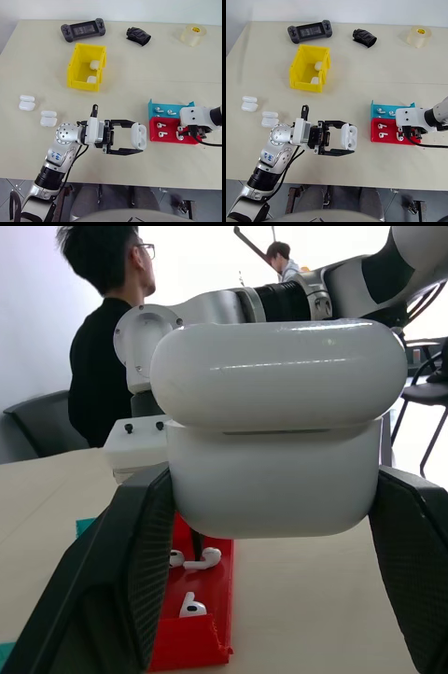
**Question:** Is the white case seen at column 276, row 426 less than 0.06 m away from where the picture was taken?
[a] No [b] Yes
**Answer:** [a]

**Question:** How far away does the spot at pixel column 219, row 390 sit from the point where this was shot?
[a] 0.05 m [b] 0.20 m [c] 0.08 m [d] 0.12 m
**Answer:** [c]

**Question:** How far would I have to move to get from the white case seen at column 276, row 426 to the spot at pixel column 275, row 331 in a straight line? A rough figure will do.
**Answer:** 0.02 m.

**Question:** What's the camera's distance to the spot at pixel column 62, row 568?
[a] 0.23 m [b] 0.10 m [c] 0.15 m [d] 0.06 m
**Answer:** [d]

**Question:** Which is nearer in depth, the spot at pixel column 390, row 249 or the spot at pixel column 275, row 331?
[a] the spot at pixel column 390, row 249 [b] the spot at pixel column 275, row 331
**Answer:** [b]

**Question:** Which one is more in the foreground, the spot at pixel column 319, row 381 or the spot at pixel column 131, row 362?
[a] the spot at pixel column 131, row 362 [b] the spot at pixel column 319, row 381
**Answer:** [b]

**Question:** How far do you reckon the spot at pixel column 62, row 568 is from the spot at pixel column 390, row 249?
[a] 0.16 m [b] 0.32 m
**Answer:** [b]

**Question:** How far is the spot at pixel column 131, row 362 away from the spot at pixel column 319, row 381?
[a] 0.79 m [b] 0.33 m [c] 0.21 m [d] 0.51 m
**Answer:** [c]

